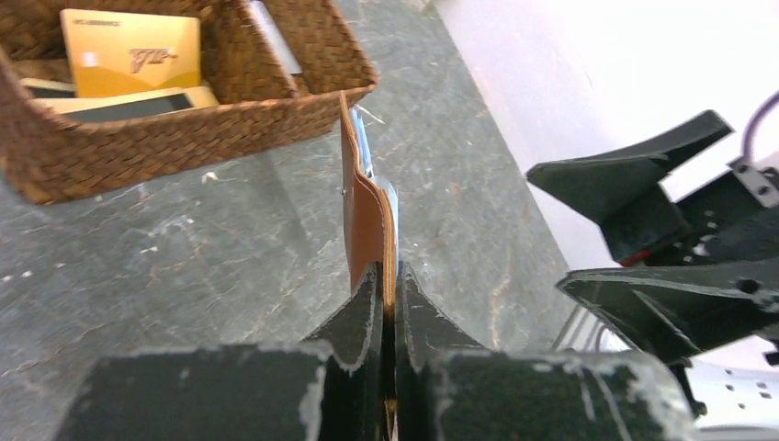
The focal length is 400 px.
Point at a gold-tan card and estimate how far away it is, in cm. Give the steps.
Location: (133, 50)
Opposite edges: (68, 53), (199, 53)
Size in pixels = 199 - 68 = 131 px
Actual size ~ 8.3 cm
Distance from the camera = focal length * actual size / size in pixels = 400 * 8.3 / 131 = 25.3 cm
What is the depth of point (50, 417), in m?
0.190
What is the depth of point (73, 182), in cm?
21.4
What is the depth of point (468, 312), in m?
0.457
